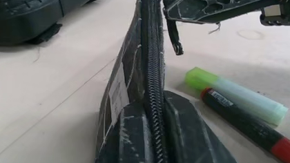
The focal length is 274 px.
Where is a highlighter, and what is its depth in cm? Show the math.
Location: (238, 96)
Edge pixels: (188, 72), (282, 119)
Span in the image = √((282 − 188)² + (119 − 72)²) = 105 px
Actual span ≈ 11.1 cm
Depth = focal length × actual span ÷ span in the image = 274 × 11.1 ÷ 105 = 29.0 cm
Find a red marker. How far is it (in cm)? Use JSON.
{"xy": [260, 132], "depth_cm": 23.8}
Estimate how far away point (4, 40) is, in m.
0.382
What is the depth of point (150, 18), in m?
0.112
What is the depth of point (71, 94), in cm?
30.2
